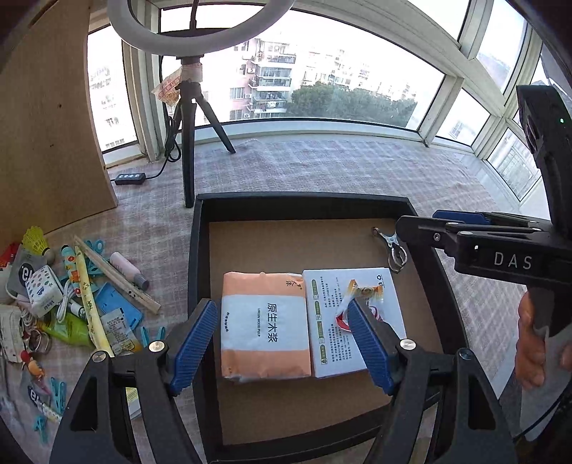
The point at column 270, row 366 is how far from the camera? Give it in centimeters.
~17.3 cm.
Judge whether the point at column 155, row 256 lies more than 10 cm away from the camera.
Yes.
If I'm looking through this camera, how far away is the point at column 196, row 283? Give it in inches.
~8.2 in.
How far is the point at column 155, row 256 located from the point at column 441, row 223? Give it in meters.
~0.311 m.
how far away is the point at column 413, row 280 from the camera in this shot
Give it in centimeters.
~30.5 cm.
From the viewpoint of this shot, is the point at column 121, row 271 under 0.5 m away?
Yes.
